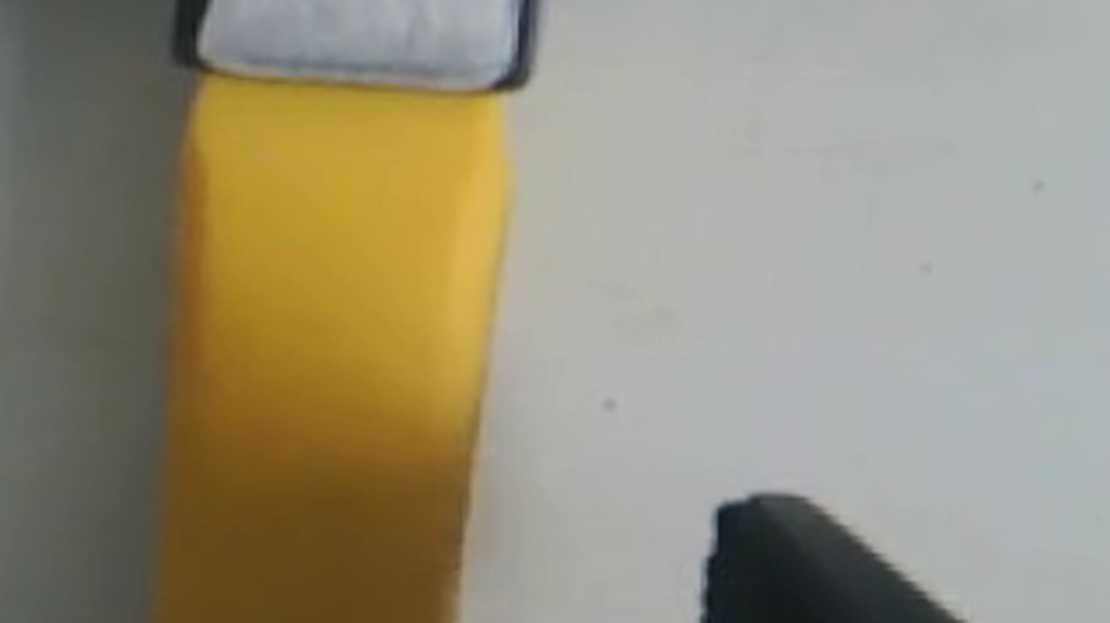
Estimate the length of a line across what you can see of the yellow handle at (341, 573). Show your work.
Actual size ≈ 2.2 cm
Endpoints: (158, 558), (462, 584)
Apparent size = √((462 - 158)² + (584 - 558)²) = 305 px
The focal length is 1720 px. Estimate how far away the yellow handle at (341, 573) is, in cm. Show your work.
Distance = focal length · actual size / apparent size = 1720 · 2.2 / 305 = 12.4 cm
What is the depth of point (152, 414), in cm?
15.0
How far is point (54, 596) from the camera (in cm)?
15.3
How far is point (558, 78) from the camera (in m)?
0.143
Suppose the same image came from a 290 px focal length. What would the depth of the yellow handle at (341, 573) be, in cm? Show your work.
Distance = focal length · actual size / apparent size = 290 · 2.2 / 305 = 2.1 cm
